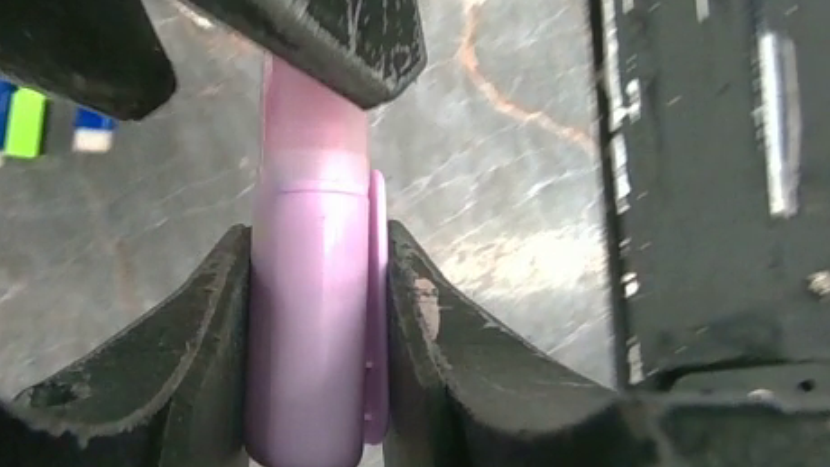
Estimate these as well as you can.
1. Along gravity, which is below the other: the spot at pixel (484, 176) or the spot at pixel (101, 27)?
Of the spot at pixel (484, 176) and the spot at pixel (101, 27), the spot at pixel (484, 176) is lower.
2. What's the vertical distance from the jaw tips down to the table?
The fingertips are 155 millimetres off the table.
